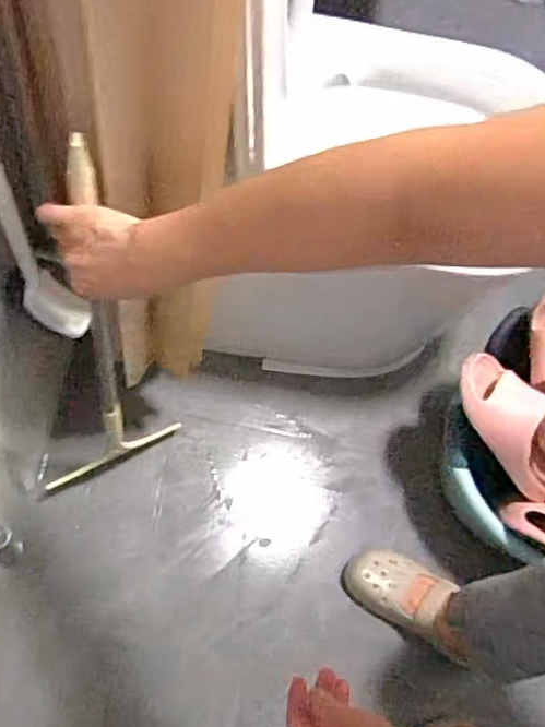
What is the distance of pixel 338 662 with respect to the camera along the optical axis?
1.069 m

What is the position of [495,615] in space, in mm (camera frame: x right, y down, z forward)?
(281, 333, 868)

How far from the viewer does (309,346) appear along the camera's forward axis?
1201mm

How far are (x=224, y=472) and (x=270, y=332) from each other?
26.0 centimetres

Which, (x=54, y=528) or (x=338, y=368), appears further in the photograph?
(x=338, y=368)

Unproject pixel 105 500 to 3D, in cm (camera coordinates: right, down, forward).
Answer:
(-28.3, 23.7, 105.1)

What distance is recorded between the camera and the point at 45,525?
100.4cm

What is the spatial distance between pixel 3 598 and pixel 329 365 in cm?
68.3

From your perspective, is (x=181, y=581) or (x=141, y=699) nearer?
(x=141, y=699)

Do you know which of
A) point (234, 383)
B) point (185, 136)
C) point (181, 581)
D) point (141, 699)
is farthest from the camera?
point (234, 383)

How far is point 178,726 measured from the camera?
965mm

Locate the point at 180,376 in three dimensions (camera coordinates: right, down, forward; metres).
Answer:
(-0.167, 0.031, 1.151)

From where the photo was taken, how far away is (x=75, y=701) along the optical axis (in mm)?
932

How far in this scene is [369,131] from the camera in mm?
1100

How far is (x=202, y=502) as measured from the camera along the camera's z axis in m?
1.097

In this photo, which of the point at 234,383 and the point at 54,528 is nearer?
the point at 54,528

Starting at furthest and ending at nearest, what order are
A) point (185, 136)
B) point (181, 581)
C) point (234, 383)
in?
1. point (234, 383)
2. point (181, 581)
3. point (185, 136)

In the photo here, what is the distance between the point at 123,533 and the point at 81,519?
3.03 inches

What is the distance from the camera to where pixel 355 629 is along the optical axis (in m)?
1.095

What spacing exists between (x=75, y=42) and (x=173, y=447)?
26.92 inches

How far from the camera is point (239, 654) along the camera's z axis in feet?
3.433

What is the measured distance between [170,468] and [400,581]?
0.414 metres
